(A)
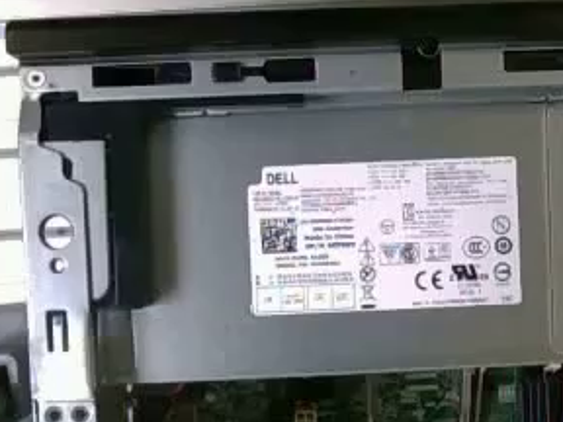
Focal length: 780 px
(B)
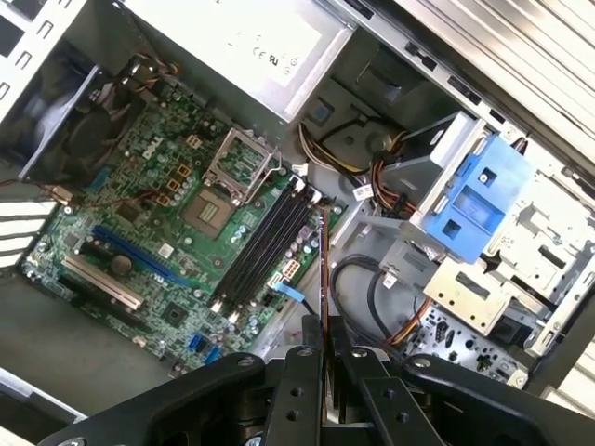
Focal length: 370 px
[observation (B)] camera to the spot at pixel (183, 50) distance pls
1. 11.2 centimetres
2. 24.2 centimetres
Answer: 2.
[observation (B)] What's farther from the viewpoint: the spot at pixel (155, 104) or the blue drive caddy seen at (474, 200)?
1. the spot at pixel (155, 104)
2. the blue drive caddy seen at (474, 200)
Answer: 1.
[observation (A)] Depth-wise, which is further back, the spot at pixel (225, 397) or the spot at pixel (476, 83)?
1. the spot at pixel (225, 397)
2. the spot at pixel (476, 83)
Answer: 1.
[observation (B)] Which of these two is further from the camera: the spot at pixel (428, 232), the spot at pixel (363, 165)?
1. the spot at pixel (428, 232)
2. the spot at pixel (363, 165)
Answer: 2.
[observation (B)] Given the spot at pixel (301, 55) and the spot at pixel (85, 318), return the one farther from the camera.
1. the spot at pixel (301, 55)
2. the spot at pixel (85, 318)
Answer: 2.
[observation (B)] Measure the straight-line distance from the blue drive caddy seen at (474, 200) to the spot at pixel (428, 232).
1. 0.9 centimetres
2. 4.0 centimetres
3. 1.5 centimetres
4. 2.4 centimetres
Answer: 2.
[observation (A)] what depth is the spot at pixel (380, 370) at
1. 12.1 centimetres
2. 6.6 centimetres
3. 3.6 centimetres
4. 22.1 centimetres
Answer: 4.
